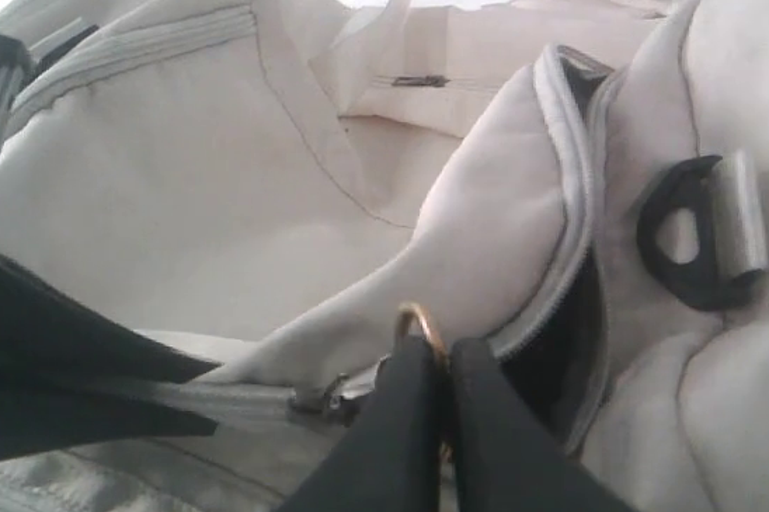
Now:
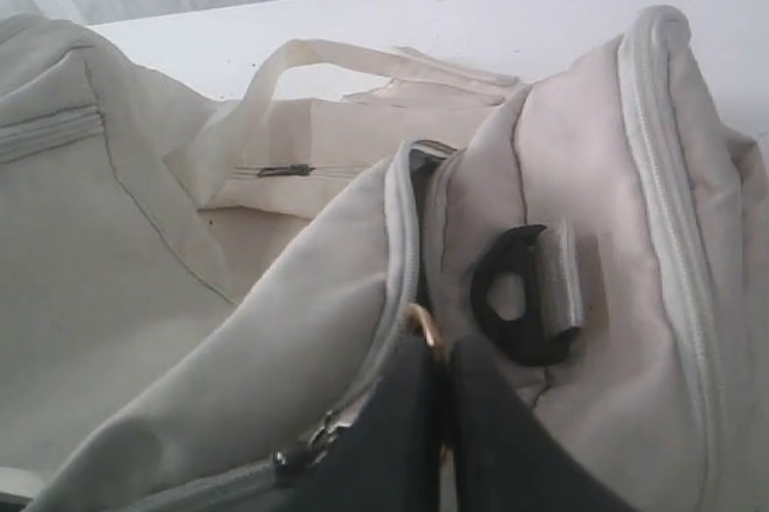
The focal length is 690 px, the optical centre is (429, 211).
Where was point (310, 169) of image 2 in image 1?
[445, 80]
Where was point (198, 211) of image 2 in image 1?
[339, 117]
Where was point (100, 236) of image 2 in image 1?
[250, 134]
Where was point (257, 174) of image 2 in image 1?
[392, 83]
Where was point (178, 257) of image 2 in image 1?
[319, 160]
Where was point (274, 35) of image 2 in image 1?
out of view
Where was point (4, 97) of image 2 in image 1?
out of view
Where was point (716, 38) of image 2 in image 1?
out of view
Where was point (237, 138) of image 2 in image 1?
[378, 45]
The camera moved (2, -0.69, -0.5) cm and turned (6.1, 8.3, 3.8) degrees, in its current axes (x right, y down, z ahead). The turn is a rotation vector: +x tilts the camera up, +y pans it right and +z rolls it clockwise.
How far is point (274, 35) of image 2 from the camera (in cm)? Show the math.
In image 1: out of view, so can't triangulate
Depth by eye ≈ 71.8 cm
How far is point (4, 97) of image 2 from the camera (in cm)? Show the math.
In image 1: out of view, so can't triangulate
Depth by eye ≈ 33.9 cm
